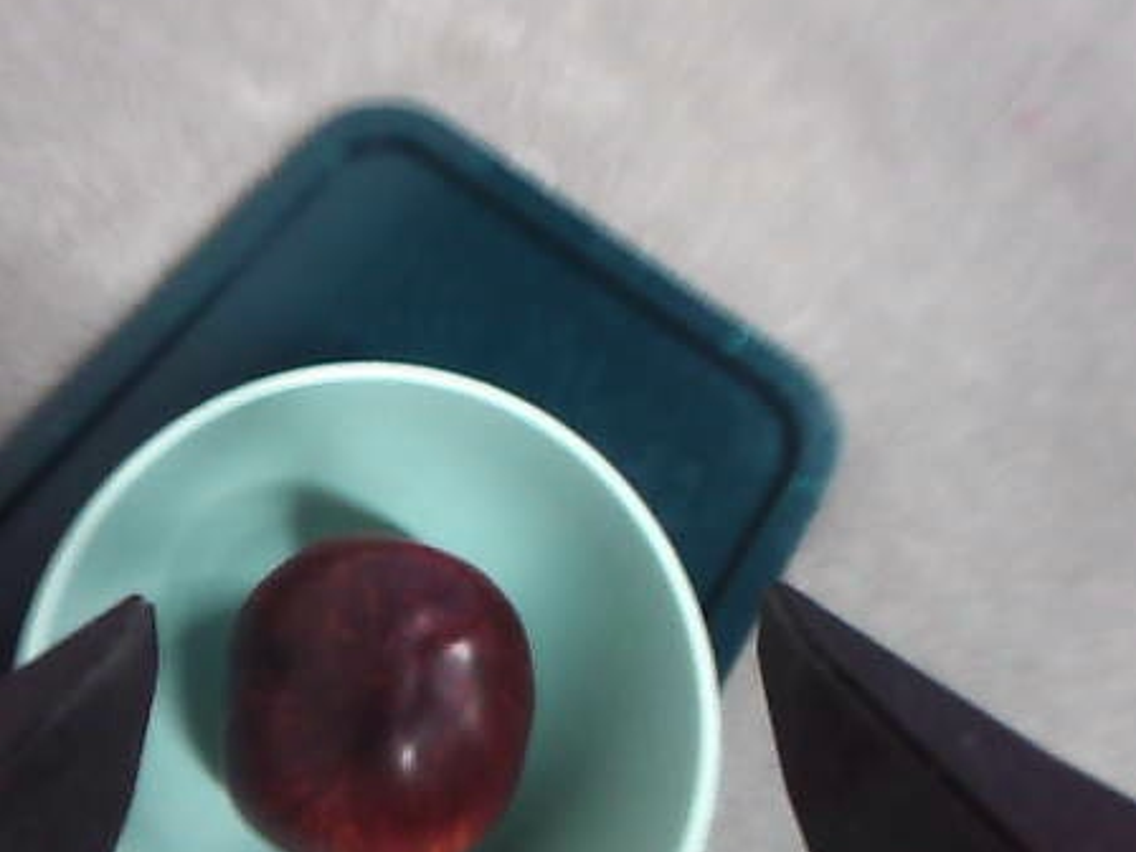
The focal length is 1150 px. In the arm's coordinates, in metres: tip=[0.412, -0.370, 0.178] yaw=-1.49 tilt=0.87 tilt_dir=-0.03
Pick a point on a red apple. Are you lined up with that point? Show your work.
Red apple: pixel (379, 655)
Where the gripper would land, going straight down: (411, 756)
Offset right in the image ≈ -0.007 m
Offset up in the image ≈ 0.017 m
Image right, in the arm's axes = (cos(yaw), sin(yaw)) = (cos(-1.49), sin(-1.49)) = (0.081, -0.997)
Image up, in the arm's axes = (-sin(yaw), cos(yaw)) = (0.997, 0.081)
Move = offset right · image right + offset up · image up = -0.007 · (0.081, -0.997) + 0.017 · (0.997, 0.081) = (0.016, 0.008) m
Target = tip + move = (0.412, -0.370) + (0.016, 0.008) = (0.428, -0.362) m
Length of the move = √(0.016² + 0.008²) = 0.018 m
Lined up (within 0.02 m)? 0.018 < 0.02, so yes
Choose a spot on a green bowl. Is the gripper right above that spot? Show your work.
Green bowl: pixel (346, 447)
Where the gripper would land, going straight down: (411, 756)
Offset right in the image ≈ -0.014 m
Offset up in the image ≈ 0.066 m
Image right, in the arm's axes = (cos(yaw), sin(yaw)) = (cos(-1.49), sin(-1.49)) = (0.081, -0.997)
Image up, in the arm's axes = (-sin(yaw), cos(yaw)) = (0.997, 0.081)
Move = offset right · image right + offset up · image up = -0.014 · (0.081, -0.997) + 0.066 · (0.997, 0.081) = (0.065, 0.019) m
Target = tip + move = (0.412, -0.370) + (0.065, 0.019) = (0.477, -0.351) m
Length of the move = √(0.065² + 0.019²) = 0.068 m
Lined up (within 0.02 m)? 0.068 ≥ 0.02, so no
